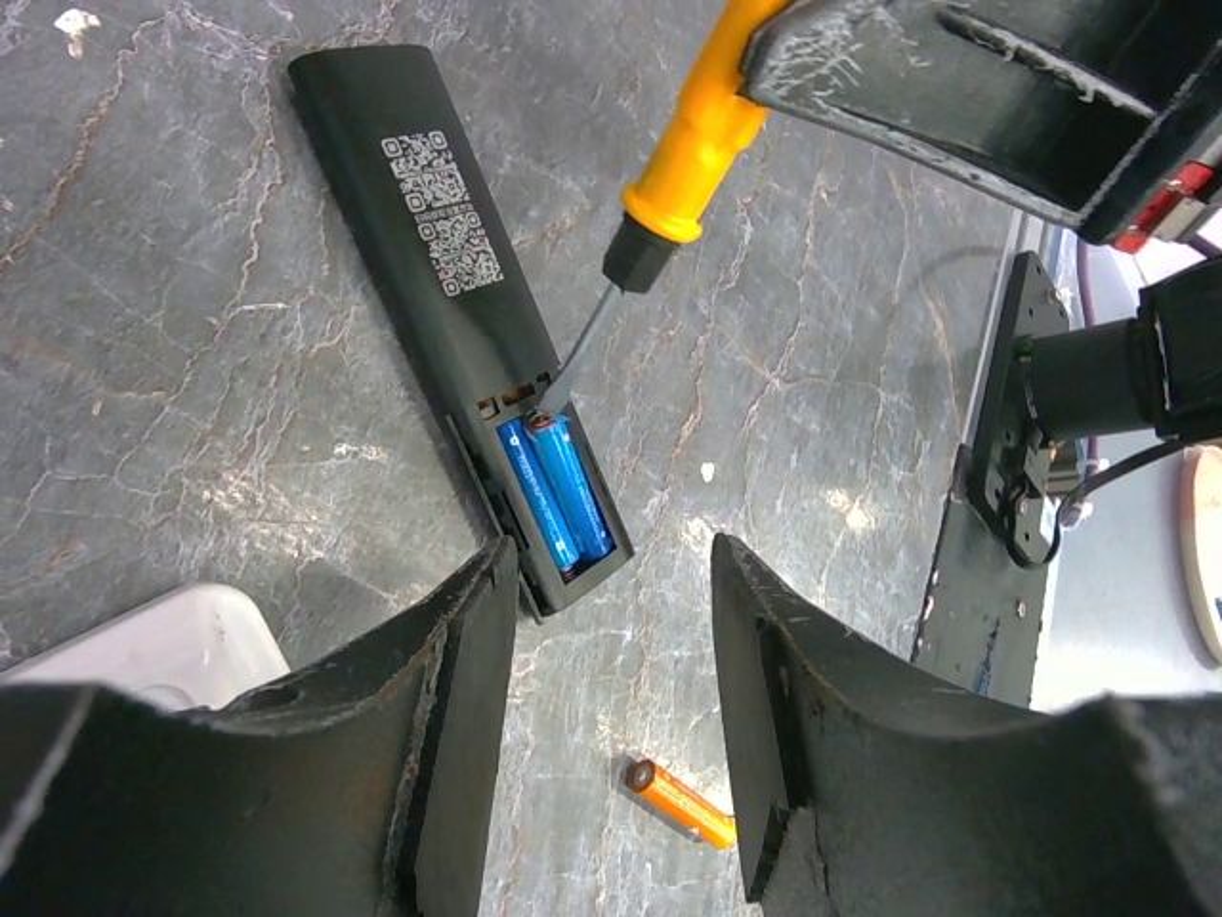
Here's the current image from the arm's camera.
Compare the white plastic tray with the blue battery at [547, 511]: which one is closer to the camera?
The white plastic tray
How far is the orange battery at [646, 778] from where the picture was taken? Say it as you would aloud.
Twenty-two centimetres
